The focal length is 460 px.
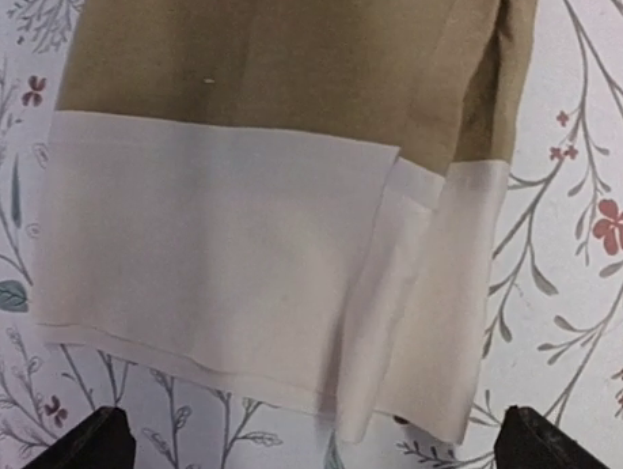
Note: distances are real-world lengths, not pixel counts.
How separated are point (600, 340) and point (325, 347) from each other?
0.273 ft

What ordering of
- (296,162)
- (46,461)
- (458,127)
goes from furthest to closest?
(296,162)
(458,127)
(46,461)

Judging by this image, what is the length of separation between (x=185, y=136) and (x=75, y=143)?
43 mm

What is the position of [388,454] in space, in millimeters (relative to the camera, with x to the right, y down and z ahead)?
(23, 67, 129)

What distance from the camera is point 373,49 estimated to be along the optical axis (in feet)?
0.404

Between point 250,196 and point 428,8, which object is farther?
point 250,196

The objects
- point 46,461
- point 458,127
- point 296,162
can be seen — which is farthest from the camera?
point 296,162

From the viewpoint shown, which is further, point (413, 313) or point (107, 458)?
point (413, 313)

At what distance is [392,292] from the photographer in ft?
0.420

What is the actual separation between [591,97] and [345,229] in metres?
0.086

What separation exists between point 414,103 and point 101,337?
12.8 centimetres

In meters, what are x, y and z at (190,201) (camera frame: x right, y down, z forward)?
(-0.038, -0.010, 0.144)

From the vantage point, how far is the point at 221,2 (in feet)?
0.432

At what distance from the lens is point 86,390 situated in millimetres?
151

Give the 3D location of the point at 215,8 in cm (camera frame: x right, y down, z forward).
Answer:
(-3.1, -7.1, 13.2)

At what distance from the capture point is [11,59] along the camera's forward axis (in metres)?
0.165

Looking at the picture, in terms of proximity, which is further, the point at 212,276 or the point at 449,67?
the point at 212,276

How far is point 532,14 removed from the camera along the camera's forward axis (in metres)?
0.112

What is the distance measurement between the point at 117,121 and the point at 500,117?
11.7 centimetres

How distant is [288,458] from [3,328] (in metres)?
0.126

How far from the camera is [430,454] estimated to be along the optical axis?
12.7 cm

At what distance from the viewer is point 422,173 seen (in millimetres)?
116

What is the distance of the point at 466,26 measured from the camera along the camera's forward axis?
0.112m
